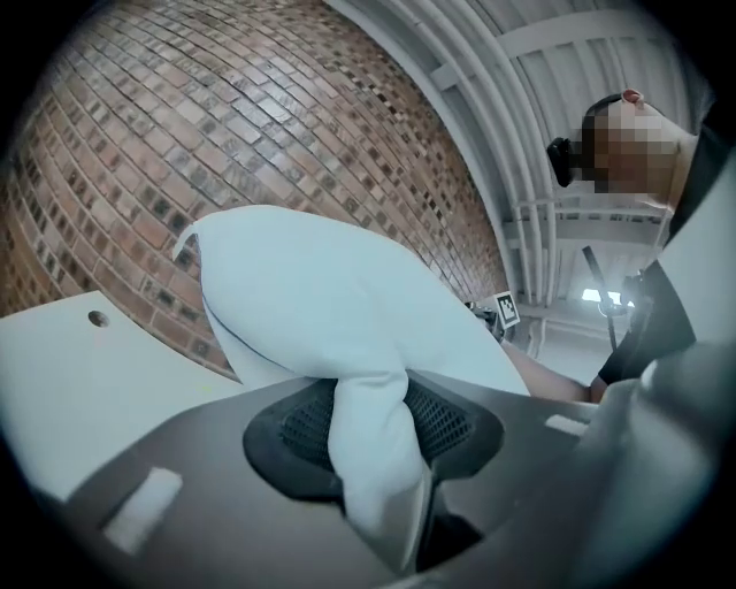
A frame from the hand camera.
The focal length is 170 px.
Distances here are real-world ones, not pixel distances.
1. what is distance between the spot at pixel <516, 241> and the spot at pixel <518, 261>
18.9 inches
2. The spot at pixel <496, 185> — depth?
51.3 inches
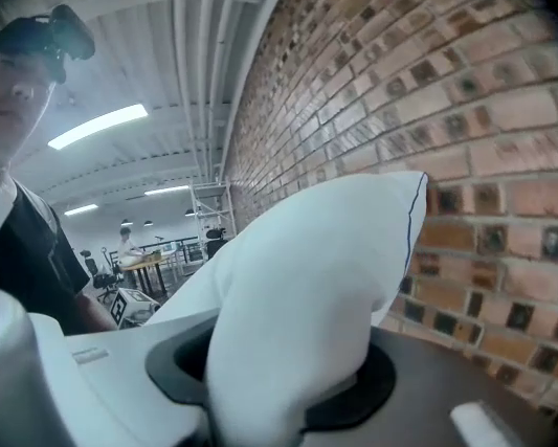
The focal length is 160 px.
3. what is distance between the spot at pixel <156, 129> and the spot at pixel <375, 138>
101.4 inches
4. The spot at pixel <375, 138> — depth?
12.6 inches
